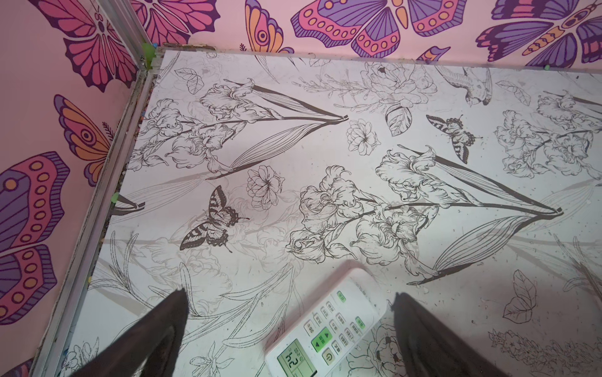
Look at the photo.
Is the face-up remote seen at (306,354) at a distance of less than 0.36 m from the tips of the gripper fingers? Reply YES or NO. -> YES
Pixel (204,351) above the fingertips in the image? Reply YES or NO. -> NO
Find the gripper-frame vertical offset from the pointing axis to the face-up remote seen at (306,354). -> 0.163 m down
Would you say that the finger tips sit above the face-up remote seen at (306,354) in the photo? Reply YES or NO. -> YES
